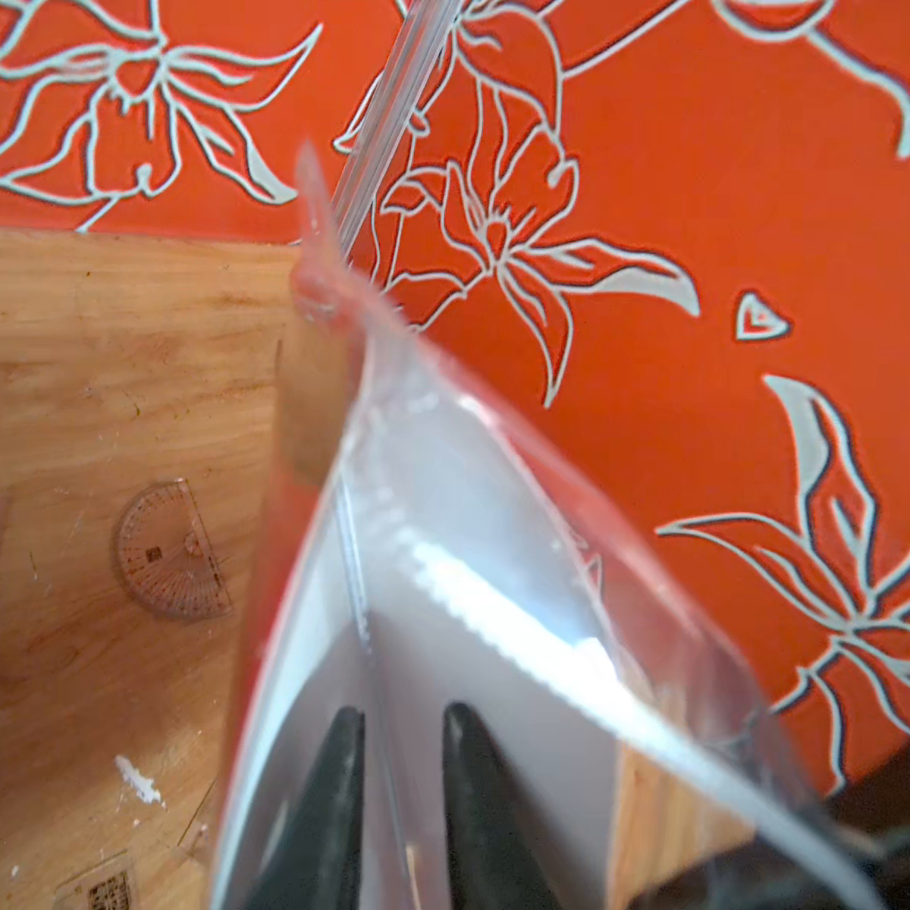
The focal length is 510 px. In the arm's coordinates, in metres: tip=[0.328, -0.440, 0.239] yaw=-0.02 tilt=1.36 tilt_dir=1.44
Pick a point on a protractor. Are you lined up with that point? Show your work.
Protractor: pixel (171, 573)
Where the gripper would land if it went straight down: below the image
Gap right in the image ~ -0.048 m
Gap up in the image ~ 0.150 m
Image right, in the arm's axes = (cos(yaw), sin(yaw)) = (cos(-0.02), sin(-0.02)) = (1.000, -0.020)
Image up, in the arm's axes = (-sin(yaw), cos(yaw)) = (0.020, 1.000)
Move = gap right * image right + gap up * image up = -0.048 * (1.000, -0.020) + 0.150 * (0.020, 1.000) = (-0.045, 0.151) m
New position = tip + move = (0.328, -0.440) + (-0.045, 0.151) = (0.283, -0.289) m
Length of the move = sqrt((-0.045)**2 + 0.151**2) = 0.158 m
Lined up (within 0.02 m)? 0.158 >= 0.02, so no
